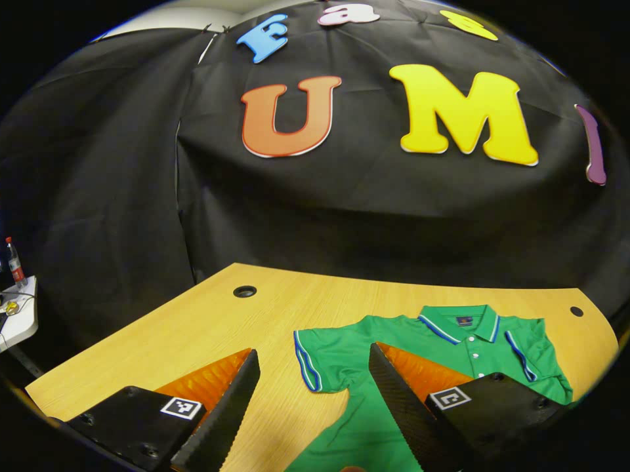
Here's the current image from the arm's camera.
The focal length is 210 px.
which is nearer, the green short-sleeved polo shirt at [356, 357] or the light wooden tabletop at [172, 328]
Looks like the green short-sleeved polo shirt.
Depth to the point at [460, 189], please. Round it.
Roughly 38cm from the viewpoint.
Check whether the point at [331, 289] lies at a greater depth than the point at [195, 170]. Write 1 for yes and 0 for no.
0
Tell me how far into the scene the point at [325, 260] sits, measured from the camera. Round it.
54cm, roughly.
